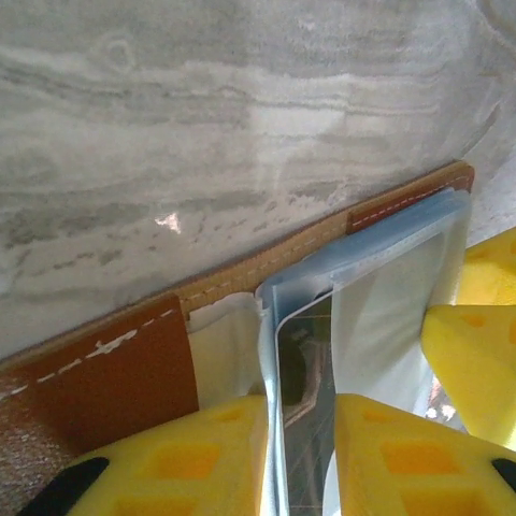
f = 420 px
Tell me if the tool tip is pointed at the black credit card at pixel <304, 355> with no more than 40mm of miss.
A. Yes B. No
A

